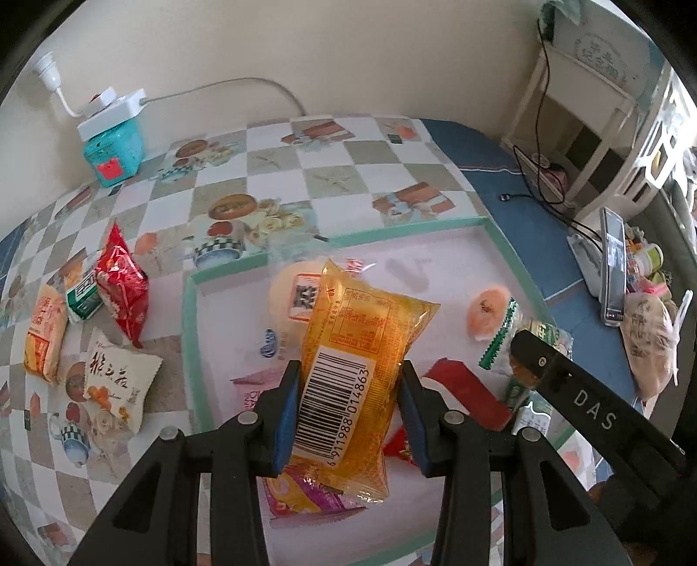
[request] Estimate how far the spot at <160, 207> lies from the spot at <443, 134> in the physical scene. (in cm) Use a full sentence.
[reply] The actual distance between the spot at <443, 134> and the spot at <160, 207> is close to 45.8 cm.
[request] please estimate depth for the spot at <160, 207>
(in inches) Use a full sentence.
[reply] The camera sees the spot at <160, 207> at a depth of 9.7 in.
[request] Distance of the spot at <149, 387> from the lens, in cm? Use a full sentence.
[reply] The range from the camera to the spot at <149, 387> is 16.2 cm.
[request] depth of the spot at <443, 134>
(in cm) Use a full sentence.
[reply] The range from the camera to the spot at <443, 134> is 39.1 cm.
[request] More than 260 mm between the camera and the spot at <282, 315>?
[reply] no
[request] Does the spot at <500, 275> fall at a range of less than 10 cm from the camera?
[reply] no
